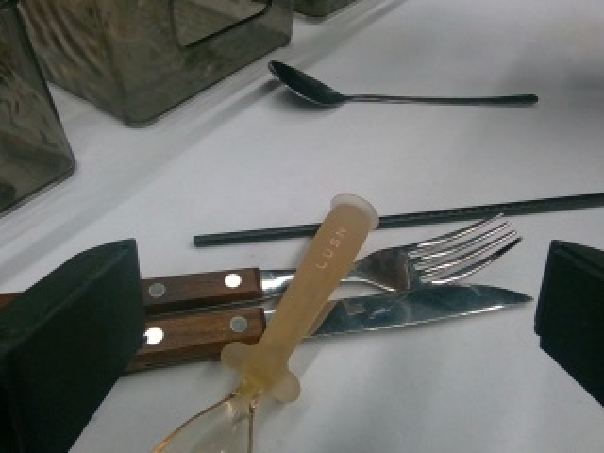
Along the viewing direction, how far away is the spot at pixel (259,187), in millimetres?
200
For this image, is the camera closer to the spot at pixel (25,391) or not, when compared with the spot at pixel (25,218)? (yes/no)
Yes.
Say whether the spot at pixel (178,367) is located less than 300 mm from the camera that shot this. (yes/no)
Yes.
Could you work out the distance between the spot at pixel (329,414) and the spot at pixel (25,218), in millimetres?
149
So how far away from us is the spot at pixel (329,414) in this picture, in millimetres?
132
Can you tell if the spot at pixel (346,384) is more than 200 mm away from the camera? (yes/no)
No.
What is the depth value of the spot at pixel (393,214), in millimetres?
195
